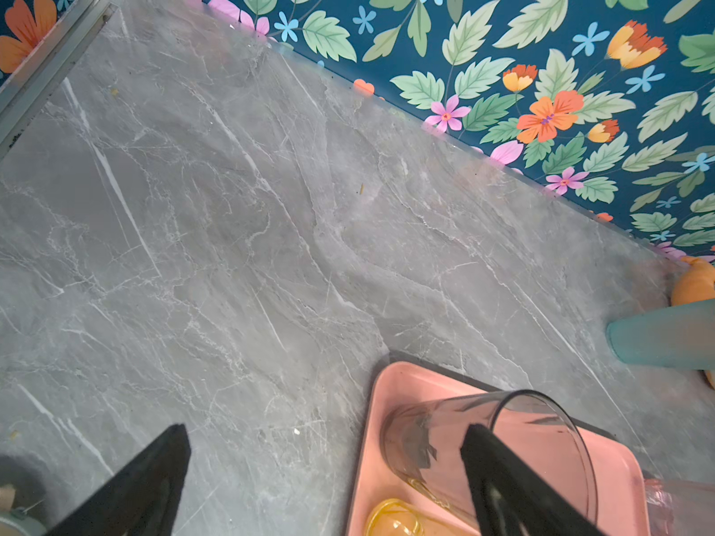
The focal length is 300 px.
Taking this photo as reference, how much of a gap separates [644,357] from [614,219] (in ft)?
0.890

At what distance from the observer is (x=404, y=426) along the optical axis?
0.251 meters

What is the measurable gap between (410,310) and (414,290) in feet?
0.078

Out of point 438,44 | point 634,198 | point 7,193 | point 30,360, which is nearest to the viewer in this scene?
point 30,360

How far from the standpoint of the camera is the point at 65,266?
226 millimetres

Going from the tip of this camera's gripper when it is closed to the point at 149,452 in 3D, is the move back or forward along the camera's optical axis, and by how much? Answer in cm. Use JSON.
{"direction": "back", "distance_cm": 1.9}

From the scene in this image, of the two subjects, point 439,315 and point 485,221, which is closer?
point 439,315

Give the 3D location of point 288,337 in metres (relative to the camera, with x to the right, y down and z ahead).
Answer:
(-0.067, 0.062, 0.283)

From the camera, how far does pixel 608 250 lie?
55.4 cm

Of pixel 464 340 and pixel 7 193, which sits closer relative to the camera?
pixel 7 193

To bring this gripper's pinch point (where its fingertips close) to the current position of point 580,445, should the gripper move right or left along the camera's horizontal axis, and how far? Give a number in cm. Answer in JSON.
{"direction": "right", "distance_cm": 14.3}

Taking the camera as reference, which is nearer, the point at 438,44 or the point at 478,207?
the point at 438,44

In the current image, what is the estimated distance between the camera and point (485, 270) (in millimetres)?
419

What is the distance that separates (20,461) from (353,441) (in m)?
0.244

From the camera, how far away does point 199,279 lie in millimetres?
265

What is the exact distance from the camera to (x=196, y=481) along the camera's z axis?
0.724 feet

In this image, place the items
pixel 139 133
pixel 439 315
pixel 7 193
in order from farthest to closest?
pixel 439 315
pixel 139 133
pixel 7 193

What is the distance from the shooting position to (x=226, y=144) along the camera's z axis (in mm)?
318

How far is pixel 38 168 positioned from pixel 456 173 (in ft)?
1.544

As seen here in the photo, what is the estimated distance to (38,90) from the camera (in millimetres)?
263

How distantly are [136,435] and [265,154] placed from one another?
276 mm

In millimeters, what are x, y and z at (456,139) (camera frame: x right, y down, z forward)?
(153, -189, 487)

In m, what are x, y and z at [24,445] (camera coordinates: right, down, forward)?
(-0.228, 0.114, 0.186)

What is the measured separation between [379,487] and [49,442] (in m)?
0.257

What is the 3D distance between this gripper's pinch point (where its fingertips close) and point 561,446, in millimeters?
182

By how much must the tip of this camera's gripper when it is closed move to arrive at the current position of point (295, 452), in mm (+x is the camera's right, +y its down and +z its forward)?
(-47, 98, 161)

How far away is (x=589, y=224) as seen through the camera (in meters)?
0.556
